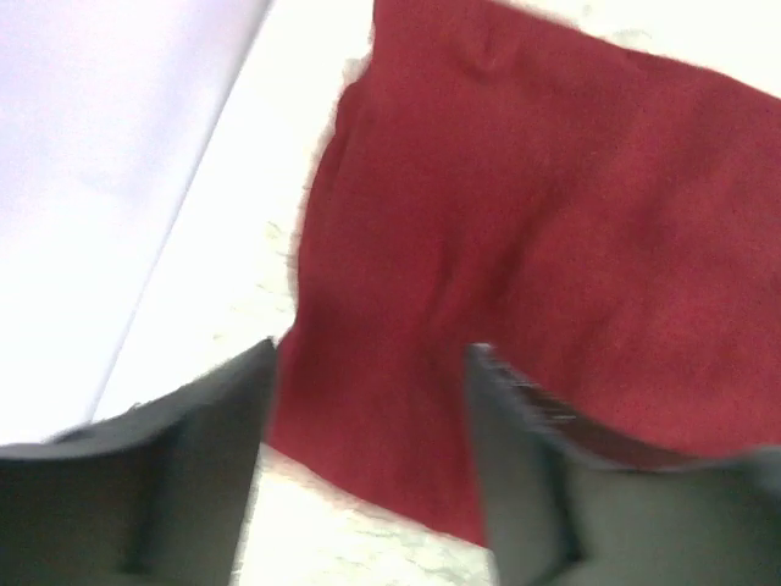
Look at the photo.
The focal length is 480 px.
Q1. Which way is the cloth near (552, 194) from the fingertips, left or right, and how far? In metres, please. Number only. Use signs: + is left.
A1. -0.072

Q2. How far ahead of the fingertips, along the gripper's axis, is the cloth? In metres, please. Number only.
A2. 0.077

